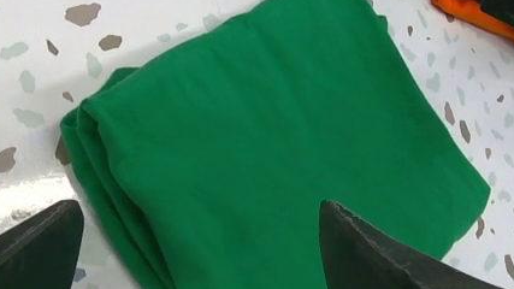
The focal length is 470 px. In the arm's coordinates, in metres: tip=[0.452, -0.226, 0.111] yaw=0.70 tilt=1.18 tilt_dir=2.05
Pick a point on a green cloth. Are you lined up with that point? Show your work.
Green cloth: pixel (210, 152)
Where the gripper would land if lowered straight down: (113, 230)
Offset right in the picture ≈ 0.047 m
Offset up in the picture ≈ 0.042 m
Picture right, in the arm's axes = (cos(yaw), sin(yaw)) = (cos(0.70), sin(0.70)) = (0.765, 0.644)
Picture up, in the arm's axes = (-sin(yaw), cos(yaw)) = (-0.644, 0.765)
Move = offset right * picture right + offset up * picture up = 0.047 * (0.765, 0.644) + 0.042 * (-0.644, 0.765) = (0.009, 0.062) m
New position = tip + move = (0.452, -0.226) + (0.009, 0.062) = (0.461, -0.164) m
Length of the move = sqrt(0.009^2 + 0.062^2) = 0.063 m
Lined up (within 0.02 m)? 0.063 >= 0.02, so no
